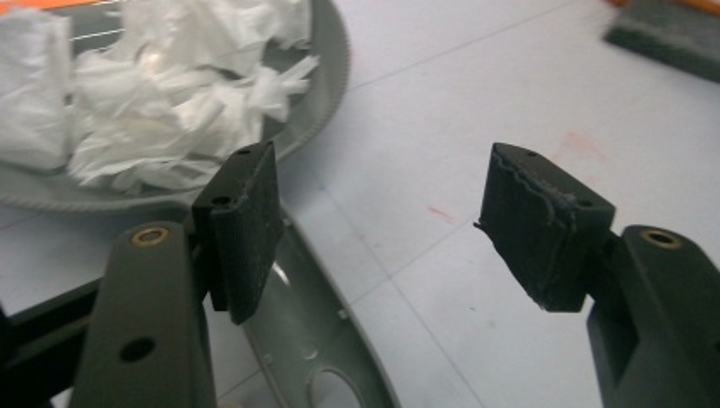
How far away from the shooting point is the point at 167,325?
0.052m

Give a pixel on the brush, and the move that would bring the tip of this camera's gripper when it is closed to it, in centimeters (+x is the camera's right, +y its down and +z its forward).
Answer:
(671,33), offset (22.9, -12.4, 16.7)

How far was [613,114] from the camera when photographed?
23.8cm

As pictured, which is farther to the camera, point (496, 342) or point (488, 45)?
point (488, 45)

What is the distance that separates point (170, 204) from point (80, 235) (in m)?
0.036

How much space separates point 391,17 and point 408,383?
0.686 ft

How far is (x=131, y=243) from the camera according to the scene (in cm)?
6.9

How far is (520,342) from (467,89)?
142mm

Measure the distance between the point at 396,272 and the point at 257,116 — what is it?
0.087m

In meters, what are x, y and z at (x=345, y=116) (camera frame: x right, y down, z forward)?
(-0.007, -0.045, 0.188)

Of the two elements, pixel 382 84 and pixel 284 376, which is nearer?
pixel 284 376

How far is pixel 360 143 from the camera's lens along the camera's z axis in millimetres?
182

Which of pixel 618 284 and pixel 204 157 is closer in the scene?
pixel 618 284

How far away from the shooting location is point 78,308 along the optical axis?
0.065 m

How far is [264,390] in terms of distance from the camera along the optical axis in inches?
4.88

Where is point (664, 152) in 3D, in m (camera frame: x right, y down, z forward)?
(0.193, -0.033, 0.232)

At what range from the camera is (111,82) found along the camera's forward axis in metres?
0.145

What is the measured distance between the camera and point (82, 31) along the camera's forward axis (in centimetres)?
17.0
